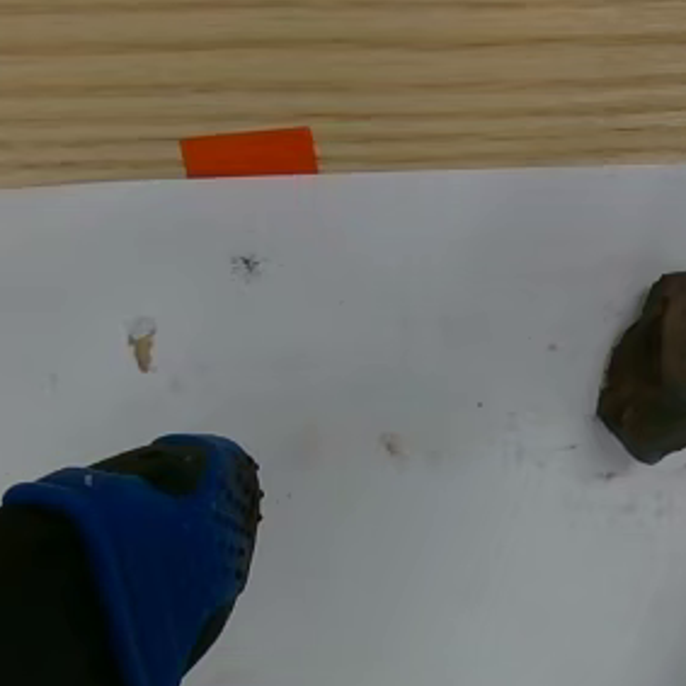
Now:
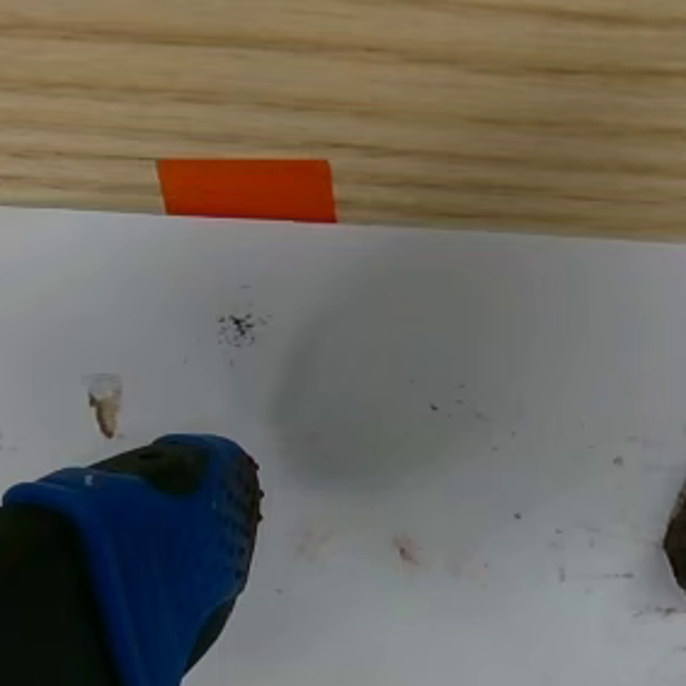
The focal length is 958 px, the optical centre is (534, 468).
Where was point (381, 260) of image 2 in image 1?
[355, 201]
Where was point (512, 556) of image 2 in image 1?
[478, 439]
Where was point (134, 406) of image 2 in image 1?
[166, 341]
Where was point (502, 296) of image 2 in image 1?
[450, 221]
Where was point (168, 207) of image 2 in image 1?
[188, 173]
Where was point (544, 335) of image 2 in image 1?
[484, 249]
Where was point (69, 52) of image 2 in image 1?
[110, 62]
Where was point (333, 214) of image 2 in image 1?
[316, 167]
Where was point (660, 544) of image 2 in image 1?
[594, 414]
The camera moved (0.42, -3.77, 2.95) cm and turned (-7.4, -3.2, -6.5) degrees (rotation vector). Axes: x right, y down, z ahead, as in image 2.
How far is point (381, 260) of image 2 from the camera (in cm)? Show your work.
Same point in image 1: (355, 201)
Lens distortion: small
Corrected for the turn = (355, 201) rotated by (7.4, 3.2, 6.5) degrees = (442, 48)
Disparity in y = 48 - 260 = -212 px
Pixels from centre = 48 - 468 = -420 px
Depth = (focal length × move down - pixels from centre × move ahead) / disparity = (958 × (-3.77) - (-420) × 2.95) / (-212) = (-3611.66 - (-1239)) / (-212) = -2372.66 / (-212) = 11.2 cm
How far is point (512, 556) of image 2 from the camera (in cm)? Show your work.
Same point in image 1: (478, 439)
Lens distortion: small
Corrected for the turn = (478, 439) rotated by (7.4, 3.2, 6.5) degrees = (542, 311)
Disparity in y = 311 - 556 = -245 px
Pixels from centre = 311 - 468 = -157 px
Depth = (focal length × move down - pixels from centre × move ahead) / disparity = (958 × (-3.77) - (-157) × 2.95) / (-245) = (-3611.66 - (-463.15)) / (-245) = -3148.51 / (-245) = 12.9 cm
